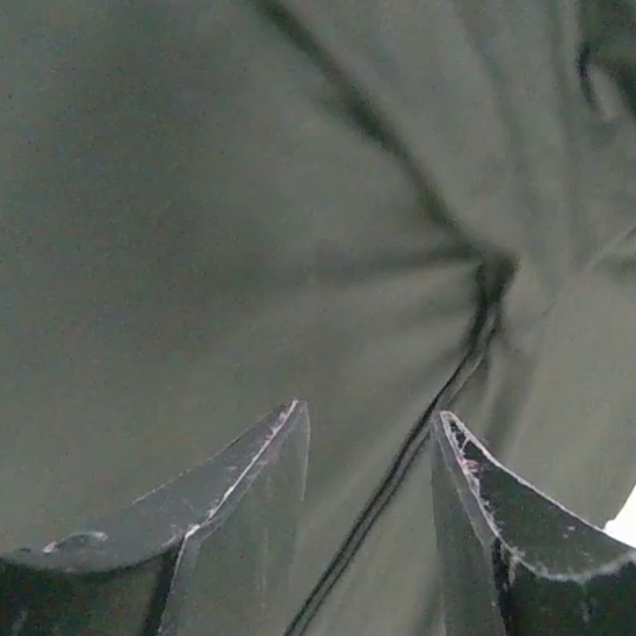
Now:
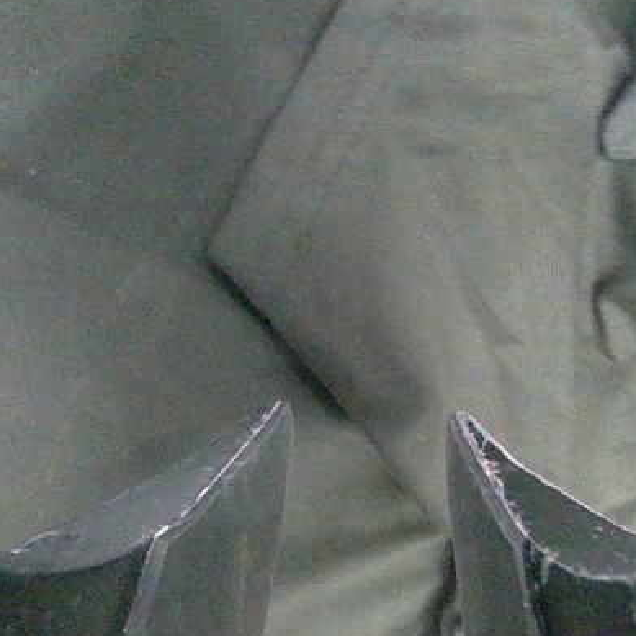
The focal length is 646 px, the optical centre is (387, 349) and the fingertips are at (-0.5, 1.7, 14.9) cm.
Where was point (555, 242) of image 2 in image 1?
[537, 3]
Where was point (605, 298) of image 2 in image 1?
[590, 60]
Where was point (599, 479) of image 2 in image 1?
[597, 222]
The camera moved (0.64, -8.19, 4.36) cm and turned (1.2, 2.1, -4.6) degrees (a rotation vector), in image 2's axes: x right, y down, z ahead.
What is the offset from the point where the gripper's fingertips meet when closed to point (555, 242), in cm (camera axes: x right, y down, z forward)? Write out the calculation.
Same point in image 1: (537, 3)
Lens distortion: small
With the camera's turn undone = (537, 3) rotated by (-1.2, -2.1, 4.6) degrees = (537, 35)
Disparity in y = 35 − 242 = -207 px
Pixels from centre = 35 − 349 = -314 px
Depth = (focal length × move down − pixels from centre × move ahead) / disparity = (646 × (-8.19) − (-314) × 4.36) / (-207) = (-5290.74 − (-1369.04)) / (-207) = -3921.7 / (-207) = 18.9 cm
Right of the camera = (x − centre x) × depth / focal length = (555 − 387) × 18.9 / 646 = 4.9 cm
Down from the camera = (y − centre y) × depth / focal length = (242 − 349) × 18.9 / 646 = -3.1 cm
From the fingertips = (right, down, depth) − fingertips = (4.9, -3.1, 18.9) − (-0.5, 1.7, 14.9) = (5.4, -4.8, 4.0) cm
Between the fingers? no
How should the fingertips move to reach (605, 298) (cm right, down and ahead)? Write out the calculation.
Same point in image 1: (590, 60)
Lens distortion: small
With the camera's turn undone = (590, 60) rotated by (-1.2, -2.1, 4.6) degrees = (584, 95)
Disparity in y = 95 − 298 = -203 px
Pixels from centre = 95 − 349 = -254 px
Depth = (focal length × move down − pixels from centre × move ahead) / disparity = (646 × (-8.19) − (-254) × 4.36) / (-203) = (-5290.74 − (-1107.44)) / (-203) = -4183.3 / (-203) = 20.6 cm
Right of the camera = (x − centre x) × depth / focal length = (605 − 387) × 20.6 / 646 = 7.0 cm
Down from the camera = (y − centre y) × depth / focal length = (298 − 349) × 20.6 / 646 = -1.6 cm
From the fingertips = (right, down, depth) − fingertips = (7.0, -1.6, 20.6) − (-0.5, 1.7, 14.9) = (7.5, -3.3, 5.7) cm
Between the fingers? no
